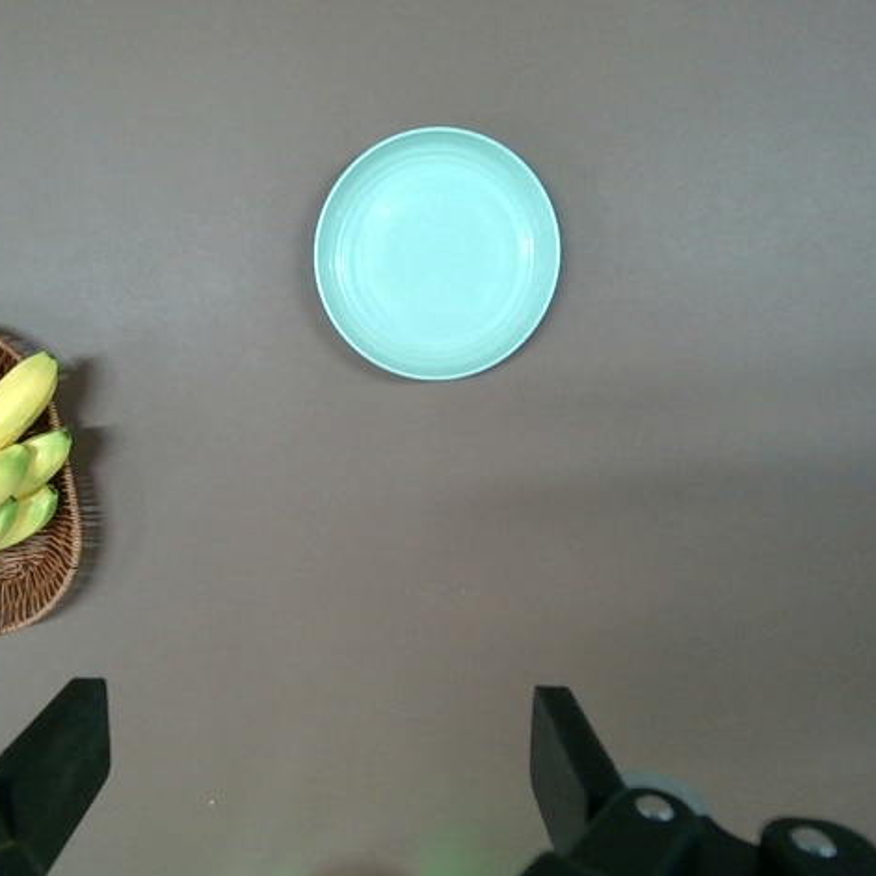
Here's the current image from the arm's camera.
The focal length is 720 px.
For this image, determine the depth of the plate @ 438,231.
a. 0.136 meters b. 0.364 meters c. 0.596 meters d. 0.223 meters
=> c. 0.596 meters
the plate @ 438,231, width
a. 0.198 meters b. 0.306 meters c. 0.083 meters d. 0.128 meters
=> a. 0.198 meters
